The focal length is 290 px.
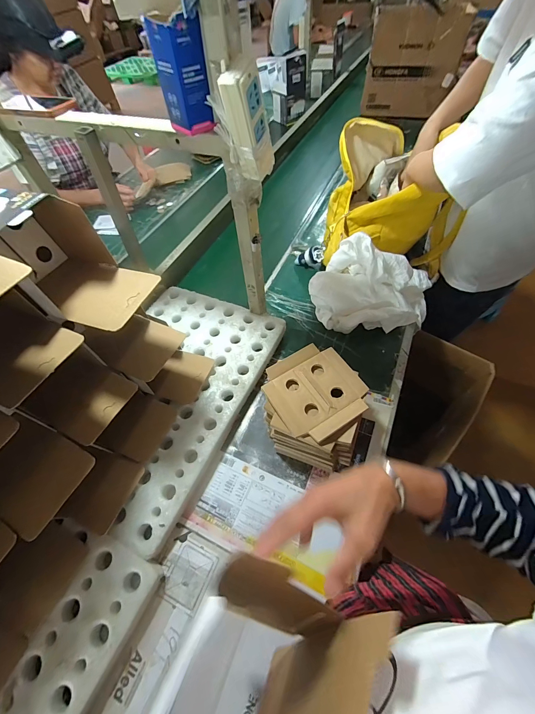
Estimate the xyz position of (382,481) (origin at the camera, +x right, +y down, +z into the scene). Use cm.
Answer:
(11.4, 12.2, 28.5)

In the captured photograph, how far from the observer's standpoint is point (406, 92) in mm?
1332

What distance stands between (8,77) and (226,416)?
134.4 centimetres

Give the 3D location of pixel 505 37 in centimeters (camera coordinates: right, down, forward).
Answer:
(46.0, -61.8, 56.0)

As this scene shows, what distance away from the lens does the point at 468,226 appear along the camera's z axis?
63.7 cm

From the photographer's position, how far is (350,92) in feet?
5.82

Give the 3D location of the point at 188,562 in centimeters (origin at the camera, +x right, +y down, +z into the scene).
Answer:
(-13.5, 35.2, 49.6)

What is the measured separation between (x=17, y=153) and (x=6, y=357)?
0.50 metres

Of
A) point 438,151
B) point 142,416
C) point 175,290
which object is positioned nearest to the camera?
point 438,151

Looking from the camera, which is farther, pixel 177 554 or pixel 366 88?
pixel 366 88

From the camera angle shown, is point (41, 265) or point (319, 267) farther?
point (319, 267)

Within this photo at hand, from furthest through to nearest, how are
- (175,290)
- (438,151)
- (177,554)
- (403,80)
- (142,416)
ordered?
(403,80)
(175,290)
(142,416)
(177,554)
(438,151)

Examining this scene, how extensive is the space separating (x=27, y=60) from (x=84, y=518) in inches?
53.27

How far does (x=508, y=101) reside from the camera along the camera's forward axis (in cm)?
37.9

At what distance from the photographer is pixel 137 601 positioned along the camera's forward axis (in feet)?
1.45

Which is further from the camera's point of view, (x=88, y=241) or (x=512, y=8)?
(x=512, y=8)

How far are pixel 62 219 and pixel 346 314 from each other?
1.900 feet

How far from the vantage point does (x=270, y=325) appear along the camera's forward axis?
720mm

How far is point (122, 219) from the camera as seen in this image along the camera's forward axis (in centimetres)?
64.7

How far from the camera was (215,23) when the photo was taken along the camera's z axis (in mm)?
338

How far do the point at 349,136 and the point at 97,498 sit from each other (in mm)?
969

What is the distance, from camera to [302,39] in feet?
5.52

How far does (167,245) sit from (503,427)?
1.72 metres
